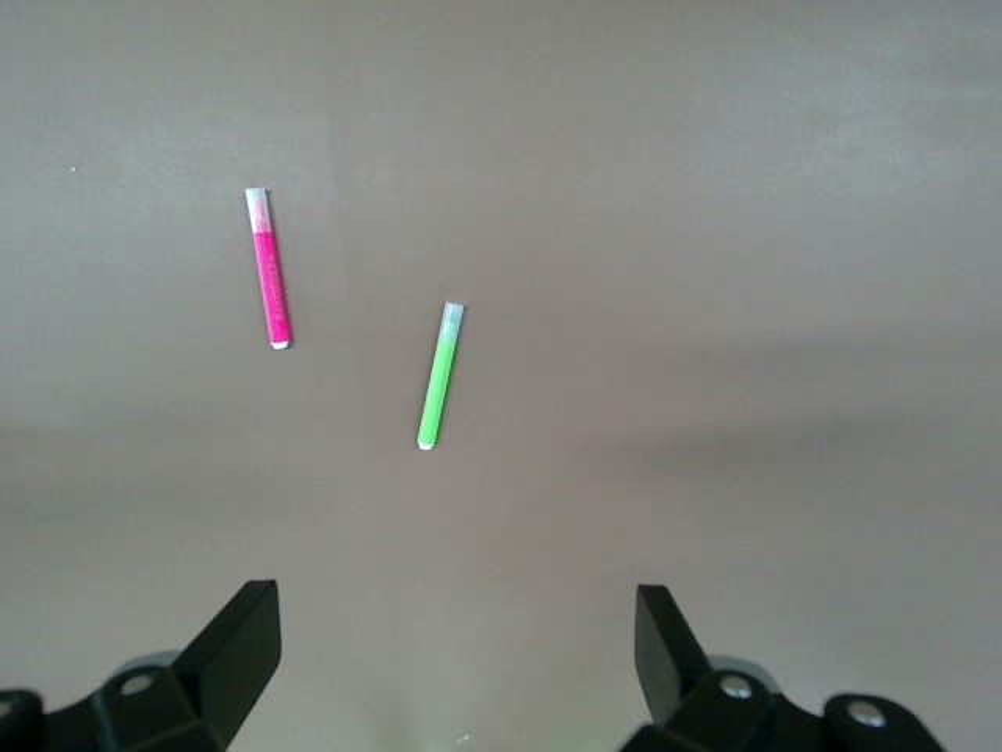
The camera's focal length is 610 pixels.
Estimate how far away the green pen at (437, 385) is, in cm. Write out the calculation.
Physical span ≈ 13.3 cm
Edges: (425, 449), (454, 303)
Span in pixels = √((454 - 425)² + (449 - 303)²) = 149 px
Depth = focal length · physical span / span in pixels = 610 · 13.3 / 149 = 54.4 cm
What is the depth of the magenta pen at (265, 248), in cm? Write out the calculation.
Physical span ≈ 13.3 cm
Edges: (255, 189), (282, 348)
Span in pixels = √((282 - 255)² + (348 - 189)²) = 161 px
Depth = focal length · physical span / span in pixels = 610 · 13.3 / 161 = 50.4 cm
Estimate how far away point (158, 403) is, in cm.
54.0
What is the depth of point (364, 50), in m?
0.475
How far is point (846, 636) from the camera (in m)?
0.598
